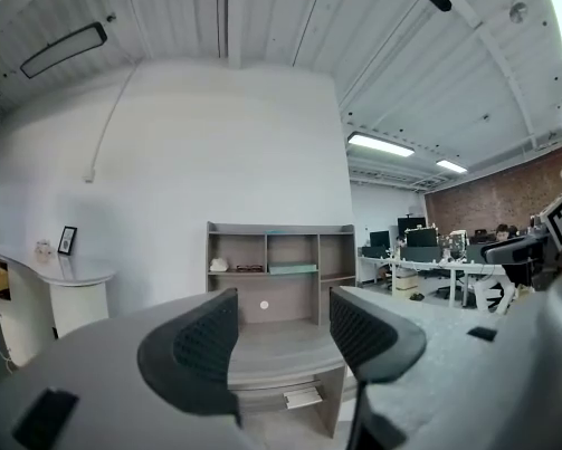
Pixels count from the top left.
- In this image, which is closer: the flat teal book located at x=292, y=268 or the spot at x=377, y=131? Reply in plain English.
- The flat teal book located at x=292, y=268, by the look of it.
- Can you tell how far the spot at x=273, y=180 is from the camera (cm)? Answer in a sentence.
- I'd say 106.7 cm.
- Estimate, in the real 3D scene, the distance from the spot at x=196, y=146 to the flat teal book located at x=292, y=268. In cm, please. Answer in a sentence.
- The distance is about 97.2 cm.
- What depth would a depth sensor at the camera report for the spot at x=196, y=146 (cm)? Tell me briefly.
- Maybe 97.5 cm.
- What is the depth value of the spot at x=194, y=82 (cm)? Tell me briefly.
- Around 99.9 cm.
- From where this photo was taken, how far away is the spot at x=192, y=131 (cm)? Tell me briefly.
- Looks like 97.6 cm.
